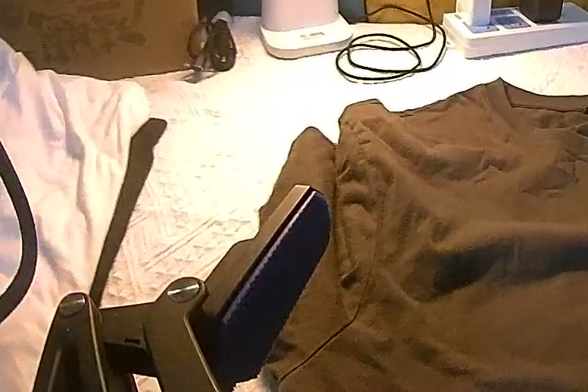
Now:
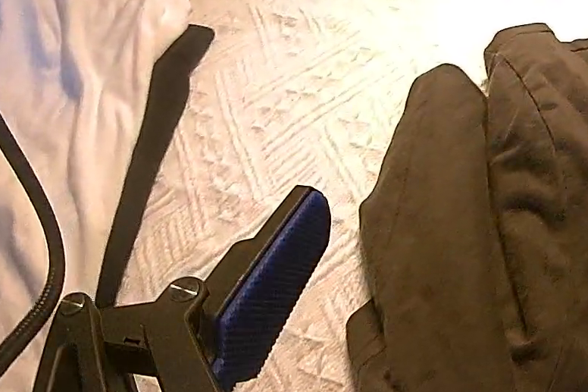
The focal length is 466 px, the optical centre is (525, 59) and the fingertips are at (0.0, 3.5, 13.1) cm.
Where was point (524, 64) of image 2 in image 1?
[354, 120]
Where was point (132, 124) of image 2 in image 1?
[119, 173]
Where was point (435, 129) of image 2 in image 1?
[301, 163]
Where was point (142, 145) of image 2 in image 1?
[126, 186]
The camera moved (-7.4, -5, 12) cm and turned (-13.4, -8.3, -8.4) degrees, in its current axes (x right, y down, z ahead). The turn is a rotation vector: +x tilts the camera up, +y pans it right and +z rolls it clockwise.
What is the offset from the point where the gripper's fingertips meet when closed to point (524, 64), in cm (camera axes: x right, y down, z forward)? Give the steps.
In image 1: (354, 120)
Lens distortion: too large to triangulate
Depth ≈ 22.4 cm
Right of the camera = (x - centre x) * depth / focal length = (524 - 525) * 22.4 / 466 = 0.0 cm
Down from the camera = (y - centre y) * depth / focal length = (64 - 59) * 22.4 / 466 = 0.2 cm
From the fingertips = (right, down, depth) - fingertips = (0.0, 0.2, 22.4) - (0.0, 3.5, 13.1) = (0.0, -3.3, 9.3) cm
Between the fingers? no
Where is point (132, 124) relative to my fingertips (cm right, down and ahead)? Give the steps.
In image 1: (119, 173)
Lens distortion: noticeable, but triangulation still works here
Without the rotation = (119, 173) rotated by (13.4, 8.3, 8.4) degrees = (226, 8)
Disparity in y = 8 - 124 = -116 px
Pixels from centre = 8 - 59 = -51 px
Depth = (focal length * move down - pixels from centre * move ahead) / disparity = (466 * (-5) - (-51) * 12) / (-116) = (-2330 - (-612)) / (-116) = -1718 / (-116) = 14.8 cm
Right of the camera ≈ -17.2 cm
Down from the camera ≈ 2.9 cm
From the fingertips = (right, down, depth) - fingertips = (-17.2, 2.9, 14.8) - (0.0, 3.5, 13.1) = (-17.2, -0.6, 1.7) cm
Between the fingers? no
